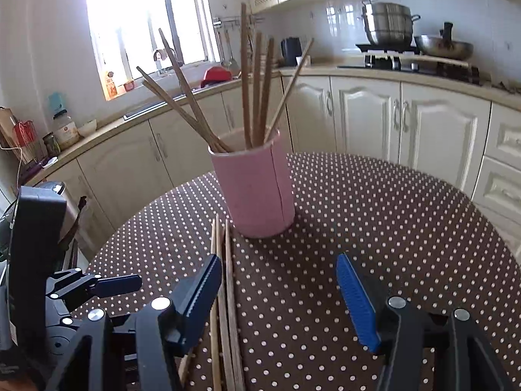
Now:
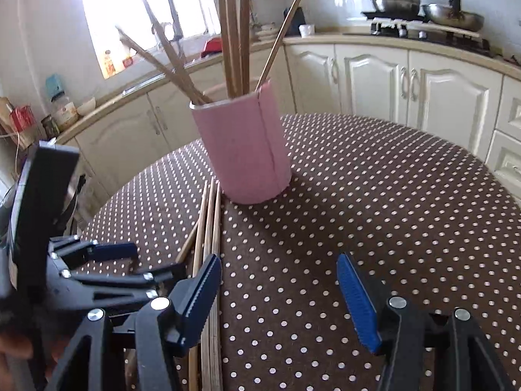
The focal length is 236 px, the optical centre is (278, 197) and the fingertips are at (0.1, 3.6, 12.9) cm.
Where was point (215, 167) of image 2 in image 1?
[230, 205]
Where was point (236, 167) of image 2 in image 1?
[248, 206]
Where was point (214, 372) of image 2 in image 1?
[237, 378]
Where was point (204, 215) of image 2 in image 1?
[218, 247]
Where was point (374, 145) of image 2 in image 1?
[367, 184]
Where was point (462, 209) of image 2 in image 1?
[444, 238]
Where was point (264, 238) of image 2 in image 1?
[274, 268]
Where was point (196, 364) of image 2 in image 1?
[219, 372]
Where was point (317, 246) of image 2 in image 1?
[320, 274]
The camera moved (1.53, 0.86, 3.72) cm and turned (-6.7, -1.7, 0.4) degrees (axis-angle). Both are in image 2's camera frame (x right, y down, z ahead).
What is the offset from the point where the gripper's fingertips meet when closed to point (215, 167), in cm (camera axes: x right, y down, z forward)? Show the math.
In image 1: (230, 205)
Lens distortion: small
Corrected for the turn = (230, 205) rotated by (6.7, 1.7, -0.4) degrees = (237, 178)
Parallax in x = 237 - 215 = 22 px
Pixels from centre = 237 - 278 = -41 px
Depth = (focal length * move right - pixels from centre * move ahead) / parallax = (236 * 1.53 - (-41) * 3.72) / 22 = (361.08 - (-152.52)) / 22 = 513.6 / 22 = 23.3 cm
Right of the camera: about -6.4 cm
Down from the camera: about -3.1 cm
From the fingertips = (right, down, depth) - fingertips = (-6.4, -3.1, 23.3) - (0.1, 3.6, 12.9) = (-6.5, -6.7, 10.4) cm
Is that point where the fingertips would close? no
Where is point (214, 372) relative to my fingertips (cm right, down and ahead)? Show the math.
In image 1: (237, 378)
Lens distortion: too large to triangulate
Depth by eye: about 11.7 cm
Right of the camera: about -4.1 cm
Down from the camera: about 11.2 cm
From the fingertips = (right, down, depth) - fingertips = (-4.1, 11.2, 11.7) - (0.1, 3.6, 12.9) = (-4.2, 7.6, -1.2) cm
Is that point where the fingertips would close? no
